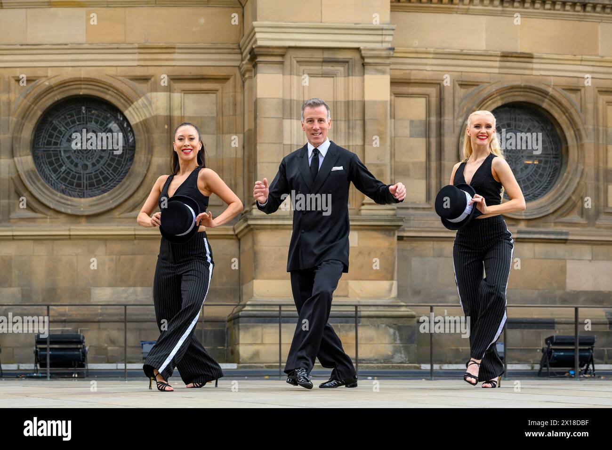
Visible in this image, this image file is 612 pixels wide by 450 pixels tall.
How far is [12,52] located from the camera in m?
20.2

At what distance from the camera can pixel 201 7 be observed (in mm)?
20312

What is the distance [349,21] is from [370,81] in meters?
1.04

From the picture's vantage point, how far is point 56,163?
20.5 meters

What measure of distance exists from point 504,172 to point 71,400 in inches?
160

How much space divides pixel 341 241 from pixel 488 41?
12663mm

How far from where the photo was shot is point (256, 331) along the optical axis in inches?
696

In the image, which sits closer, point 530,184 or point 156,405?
point 156,405

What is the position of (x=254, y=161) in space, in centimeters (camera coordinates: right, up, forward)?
(-86, 107, 1884)

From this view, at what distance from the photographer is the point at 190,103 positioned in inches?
802

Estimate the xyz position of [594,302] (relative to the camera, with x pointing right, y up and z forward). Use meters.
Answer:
(5.32, -1.43, 20.59)

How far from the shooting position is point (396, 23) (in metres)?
20.5

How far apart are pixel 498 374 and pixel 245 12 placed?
1236 cm

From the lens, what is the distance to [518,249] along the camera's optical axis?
20.5 metres

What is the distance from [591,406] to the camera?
6234mm

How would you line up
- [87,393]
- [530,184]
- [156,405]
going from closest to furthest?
[156,405] < [87,393] < [530,184]

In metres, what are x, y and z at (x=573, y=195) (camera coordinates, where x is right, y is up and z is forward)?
(5.05, 0.56, 21.11)

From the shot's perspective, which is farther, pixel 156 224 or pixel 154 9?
pixel 154 9

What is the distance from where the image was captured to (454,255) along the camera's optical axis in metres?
9.28

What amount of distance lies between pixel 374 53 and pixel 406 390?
10.3m

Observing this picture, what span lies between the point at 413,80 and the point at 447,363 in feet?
17.1
